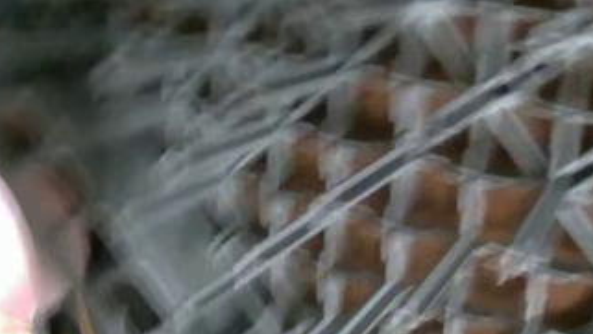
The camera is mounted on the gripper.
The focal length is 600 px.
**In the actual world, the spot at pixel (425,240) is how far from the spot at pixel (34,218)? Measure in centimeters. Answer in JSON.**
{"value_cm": 26.7}

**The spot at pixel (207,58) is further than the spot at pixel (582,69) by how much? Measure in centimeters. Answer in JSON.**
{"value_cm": 11.3}

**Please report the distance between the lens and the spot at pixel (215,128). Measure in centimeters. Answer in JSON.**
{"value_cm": 35.7}

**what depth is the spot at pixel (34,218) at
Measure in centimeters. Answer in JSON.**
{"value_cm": 43.0}

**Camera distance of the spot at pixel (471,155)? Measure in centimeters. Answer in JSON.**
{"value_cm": 28.0}

